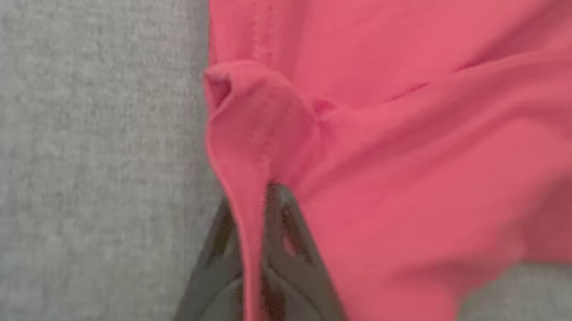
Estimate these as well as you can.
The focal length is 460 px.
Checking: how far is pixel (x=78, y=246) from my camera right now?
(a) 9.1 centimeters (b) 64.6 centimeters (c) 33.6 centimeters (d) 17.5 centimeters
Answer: (a)
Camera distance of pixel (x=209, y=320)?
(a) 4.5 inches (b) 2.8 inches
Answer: (b)
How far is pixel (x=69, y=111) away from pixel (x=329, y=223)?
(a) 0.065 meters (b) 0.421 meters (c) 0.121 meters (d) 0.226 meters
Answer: (a)
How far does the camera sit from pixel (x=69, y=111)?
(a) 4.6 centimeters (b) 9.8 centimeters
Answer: (b)
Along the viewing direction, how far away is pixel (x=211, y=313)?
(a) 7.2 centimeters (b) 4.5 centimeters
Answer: (a)
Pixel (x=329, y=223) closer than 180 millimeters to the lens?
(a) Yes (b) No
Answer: (a)
